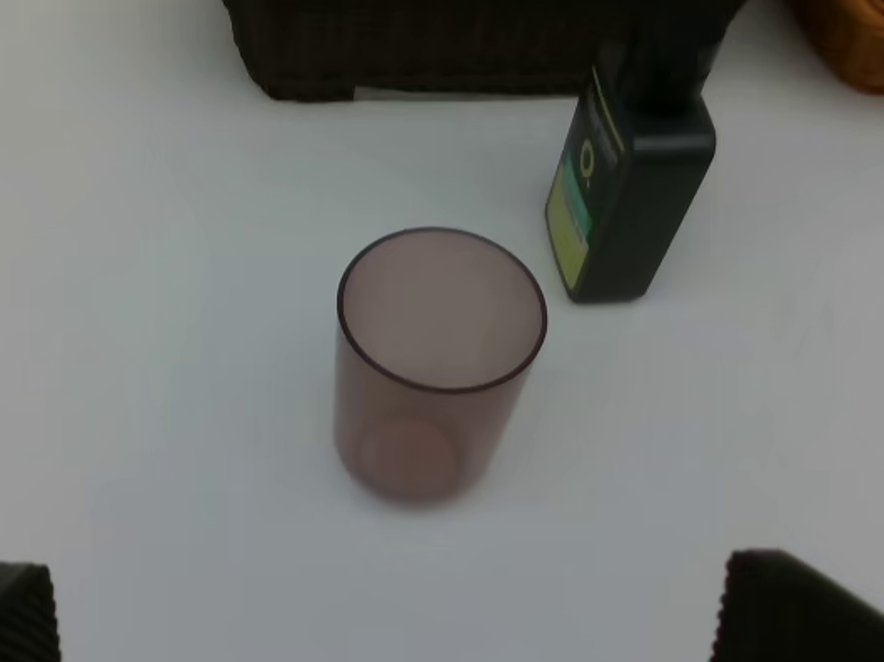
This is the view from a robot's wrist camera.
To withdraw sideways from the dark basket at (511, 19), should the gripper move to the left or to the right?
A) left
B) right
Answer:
A
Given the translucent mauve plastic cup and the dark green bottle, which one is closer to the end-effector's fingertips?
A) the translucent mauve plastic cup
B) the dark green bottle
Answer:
A
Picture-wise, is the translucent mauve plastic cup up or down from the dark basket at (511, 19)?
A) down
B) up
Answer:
A
